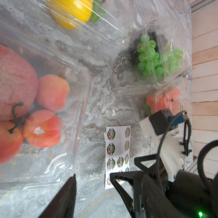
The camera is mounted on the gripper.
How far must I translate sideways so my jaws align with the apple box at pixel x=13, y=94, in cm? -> 8.6 centimeters to the left
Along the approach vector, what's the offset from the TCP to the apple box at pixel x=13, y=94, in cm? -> 4.3 centimeters
